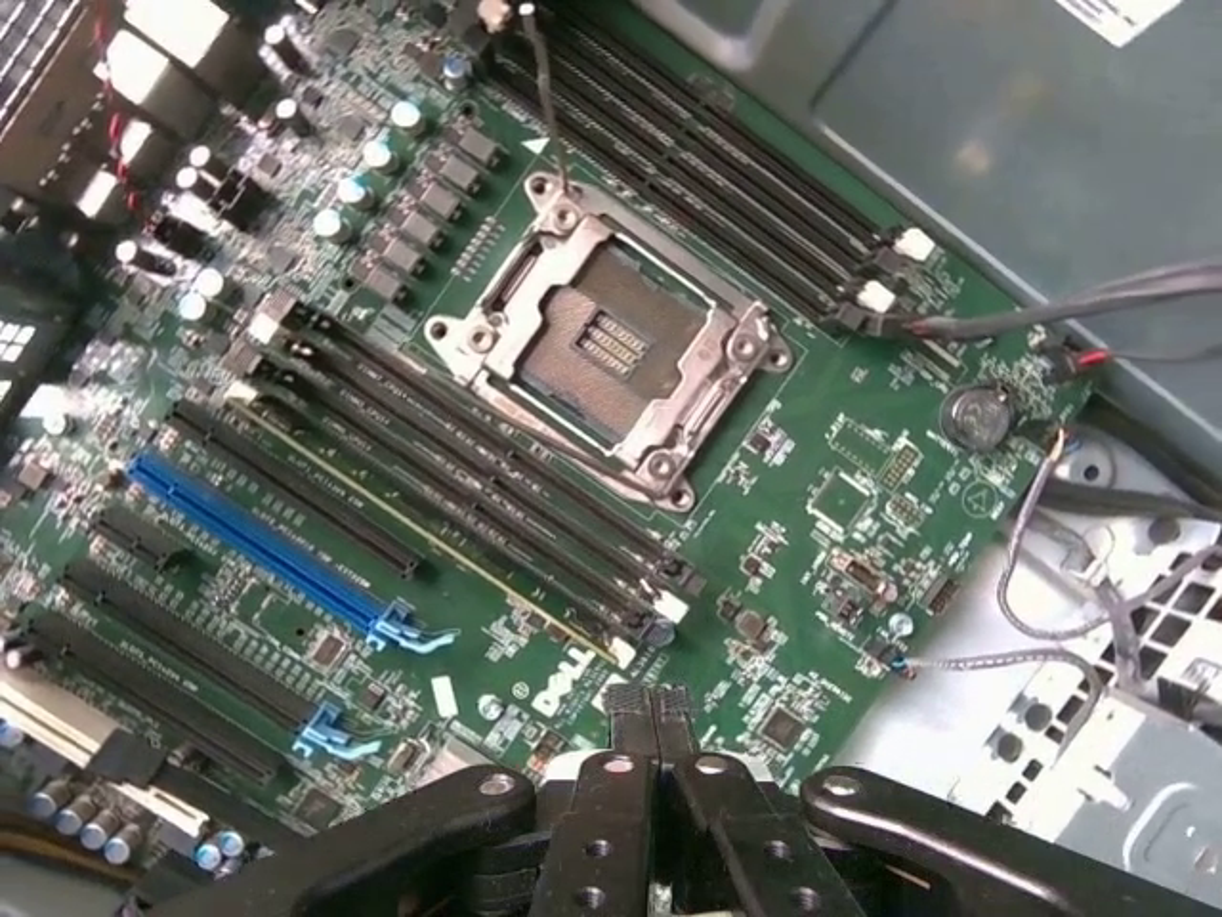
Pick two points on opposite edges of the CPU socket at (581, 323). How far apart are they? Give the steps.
Actual size ≈ 8.3 cm
Edges: (502, 268), (719, 419)
Apparent size = √((719 − 502)² + (419 − 268)²) = 264 px
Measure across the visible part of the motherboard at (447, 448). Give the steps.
Actual size ≈ 28.1 cm
Edges: (129, 241), (861, 717)
Apparent size = √((861 − 129)² + (717 − 241)²) = 873 px
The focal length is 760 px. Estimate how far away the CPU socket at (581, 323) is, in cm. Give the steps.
Depth = focal length × actual size / apparent size = 760 × 8.3 / 264 = 23.9 cm
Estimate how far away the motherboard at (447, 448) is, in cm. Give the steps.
Depth = focal length × actual size / apparent size = 760 × 28.1 / 873 = 24.5 cm
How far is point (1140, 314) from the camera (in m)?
0.220
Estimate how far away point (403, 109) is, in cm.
23.0
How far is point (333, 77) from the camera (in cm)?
23.4
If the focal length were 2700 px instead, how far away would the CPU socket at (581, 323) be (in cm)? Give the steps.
Depth = focal length × actual size / apparent size = 2700 × 8.3 / 264 = 84.9 cm
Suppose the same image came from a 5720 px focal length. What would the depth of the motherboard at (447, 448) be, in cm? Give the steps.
Depth = focal length × actual size / apparent size = 5720 × 28.1 / 873 = 184.1 cm
